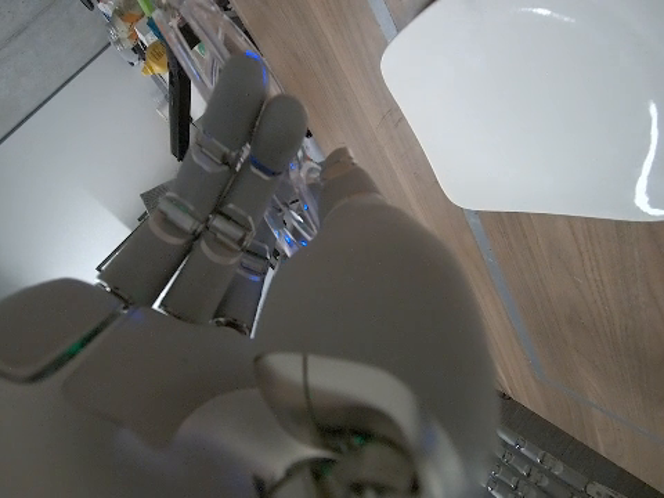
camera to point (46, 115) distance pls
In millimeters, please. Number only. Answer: 1540
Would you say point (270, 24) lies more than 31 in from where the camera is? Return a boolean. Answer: False
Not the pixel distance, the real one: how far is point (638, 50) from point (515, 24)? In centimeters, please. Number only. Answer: 6.8
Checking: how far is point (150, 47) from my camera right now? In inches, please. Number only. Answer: 37.2
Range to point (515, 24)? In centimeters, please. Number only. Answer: 24.0
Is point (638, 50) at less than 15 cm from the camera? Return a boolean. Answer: False
